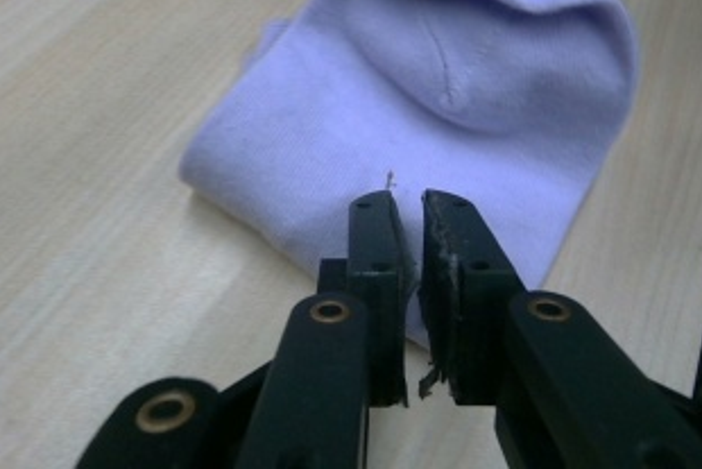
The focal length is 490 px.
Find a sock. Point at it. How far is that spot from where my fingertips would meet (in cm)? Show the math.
Where the fingertips would meet: pixel (413, 225), depth ≈ 11.2 cm
Sock: pixel (444, 78), depth ≈ 10.8 cm
Ahead = object depth - fingertip depth = 10.8 - 11.2 = -0.4 cm
Right of the fingertips ≈ 0.6 cm
Down from the fingertips ≈ -3.3 cm
Distance = √(ahead² + right² + down²) = √((-0.4)² + 0.6² + (-3.3)²) = 3.4 cm
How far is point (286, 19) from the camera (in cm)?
15.4
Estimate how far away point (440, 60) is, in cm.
10.7
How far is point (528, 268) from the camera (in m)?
0.11
